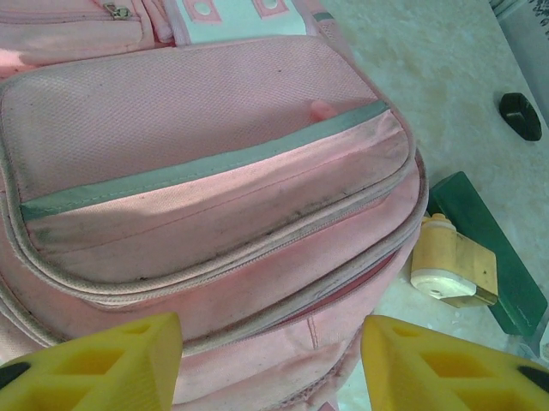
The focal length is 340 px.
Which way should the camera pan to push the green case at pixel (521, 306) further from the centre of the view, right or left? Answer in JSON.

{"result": "left"}

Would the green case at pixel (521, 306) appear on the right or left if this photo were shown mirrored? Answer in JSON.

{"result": "left"}

